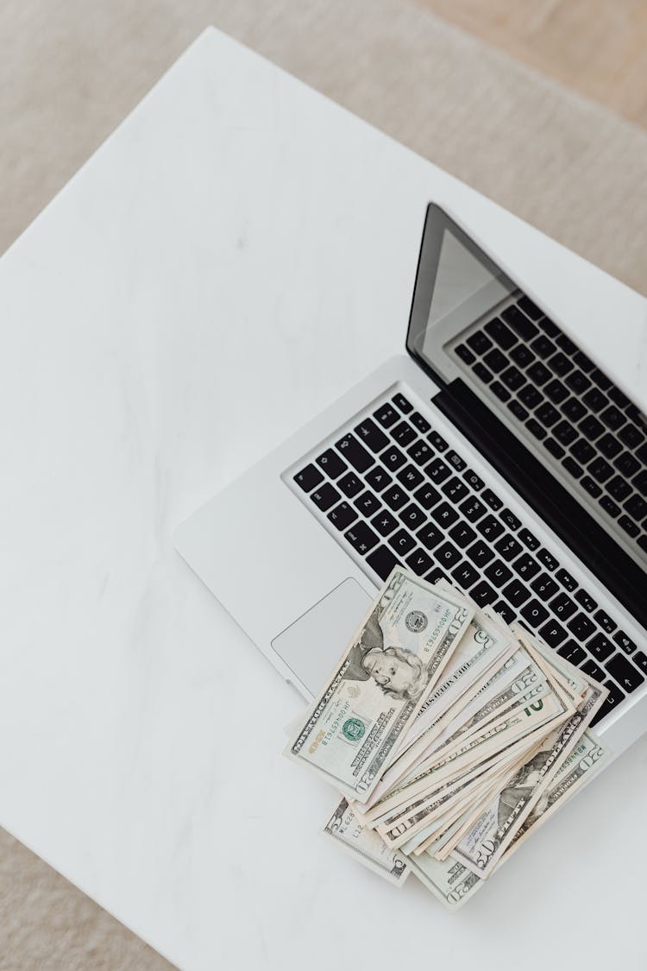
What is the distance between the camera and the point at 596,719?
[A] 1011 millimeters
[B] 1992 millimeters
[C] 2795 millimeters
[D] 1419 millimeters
A
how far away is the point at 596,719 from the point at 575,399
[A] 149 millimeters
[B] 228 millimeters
B
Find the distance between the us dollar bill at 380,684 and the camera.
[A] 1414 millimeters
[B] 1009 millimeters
B
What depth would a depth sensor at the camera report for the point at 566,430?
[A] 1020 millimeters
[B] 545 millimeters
A
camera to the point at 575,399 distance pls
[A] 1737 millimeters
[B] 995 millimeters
B
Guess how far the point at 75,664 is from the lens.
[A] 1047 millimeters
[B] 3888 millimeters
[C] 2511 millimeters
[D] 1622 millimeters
A
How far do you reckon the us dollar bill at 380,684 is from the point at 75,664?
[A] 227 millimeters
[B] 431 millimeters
A
